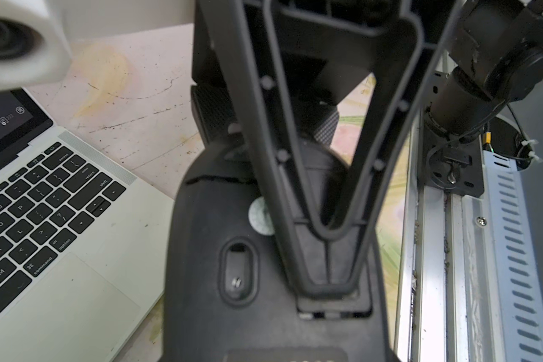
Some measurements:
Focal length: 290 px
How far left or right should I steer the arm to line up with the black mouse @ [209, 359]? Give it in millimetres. Left by 15 millimeters
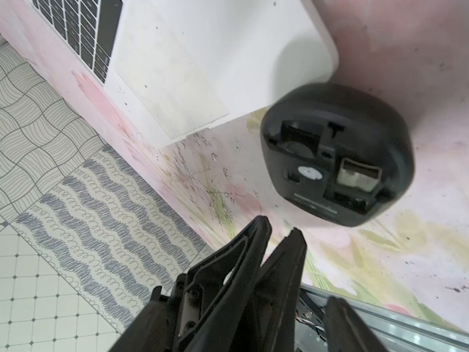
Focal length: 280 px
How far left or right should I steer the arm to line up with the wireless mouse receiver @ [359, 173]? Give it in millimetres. Right by 40 millimeters
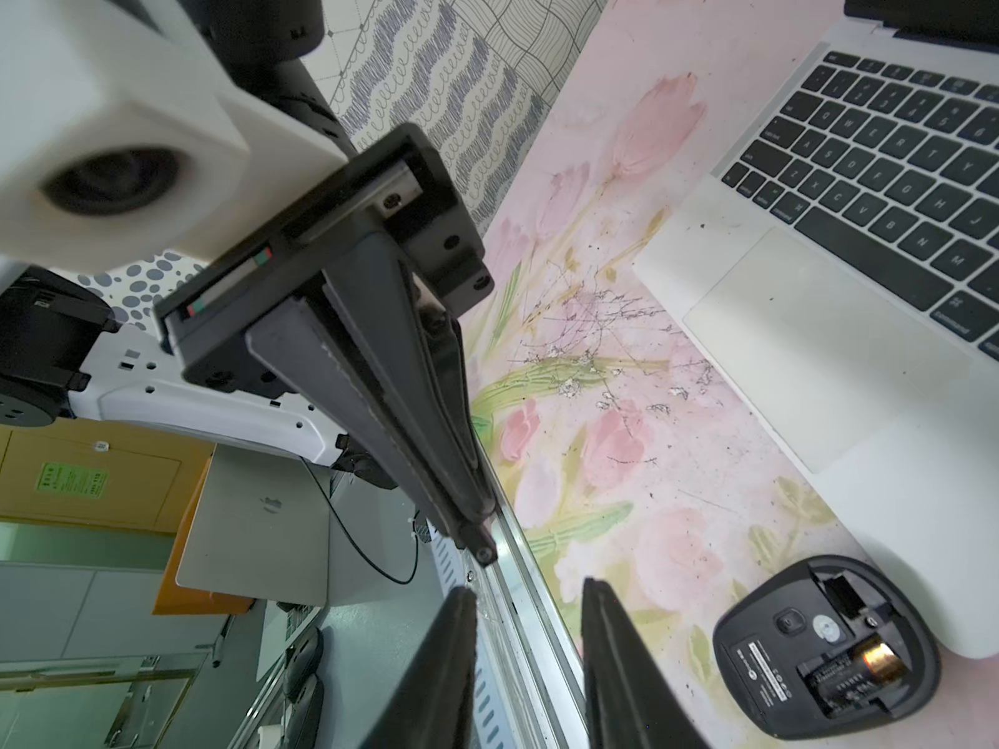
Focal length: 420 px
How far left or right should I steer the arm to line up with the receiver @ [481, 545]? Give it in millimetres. Left by 13 millimeters
